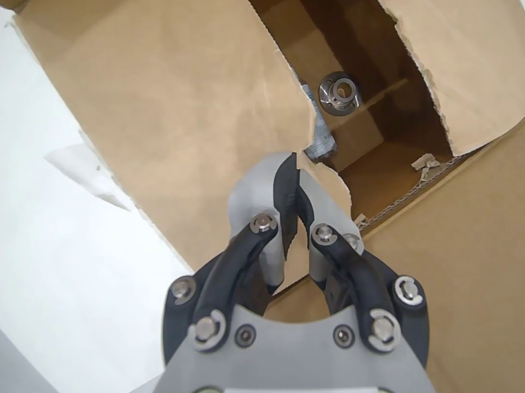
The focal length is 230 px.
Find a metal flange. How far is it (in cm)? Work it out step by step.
Location: (338, 93)
Edge pixels: (327, 75), (349, 113)
Size in pixels = sqrt((349 - 327)^2 + (113 - 75)^2) = 44 px
True size: about 5.8 cm
Depth = focal length * true size / size in pixels = 230 * 5.8 / 44 = 30.3 cm
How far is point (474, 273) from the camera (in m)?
0.13
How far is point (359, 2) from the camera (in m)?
0.30
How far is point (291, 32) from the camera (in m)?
0.30
